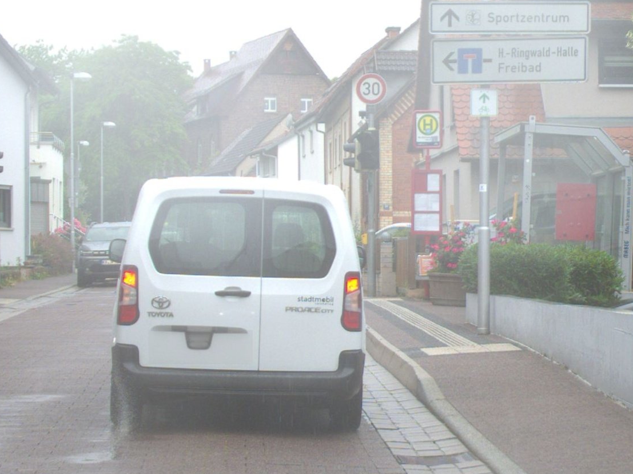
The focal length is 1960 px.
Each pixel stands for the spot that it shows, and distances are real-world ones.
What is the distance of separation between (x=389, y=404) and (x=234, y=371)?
3214 millimetres

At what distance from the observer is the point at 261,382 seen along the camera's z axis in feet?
42.8

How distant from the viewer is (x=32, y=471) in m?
11.5

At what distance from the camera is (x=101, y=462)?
1292cm

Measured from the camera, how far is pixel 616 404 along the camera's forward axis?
47.0ft

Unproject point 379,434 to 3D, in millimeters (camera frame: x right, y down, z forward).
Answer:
(440, 1365, 13574)

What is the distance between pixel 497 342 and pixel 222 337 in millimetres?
8050

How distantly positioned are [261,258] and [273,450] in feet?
4.17

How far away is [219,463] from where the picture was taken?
12.6m

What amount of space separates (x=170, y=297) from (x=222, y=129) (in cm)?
116

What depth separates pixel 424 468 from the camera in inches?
469

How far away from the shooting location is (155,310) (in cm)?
1309

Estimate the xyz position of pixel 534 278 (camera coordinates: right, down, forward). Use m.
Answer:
(2.49, 0.48, 22.29)

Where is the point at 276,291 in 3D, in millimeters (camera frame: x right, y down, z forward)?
(-267, 363, 13091)

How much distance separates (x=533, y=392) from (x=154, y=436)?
360cm

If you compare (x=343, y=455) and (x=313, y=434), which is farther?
(x=313, y=434)

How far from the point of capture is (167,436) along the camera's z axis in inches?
520

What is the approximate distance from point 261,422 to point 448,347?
6151mm

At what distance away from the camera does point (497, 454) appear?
40.9 feet
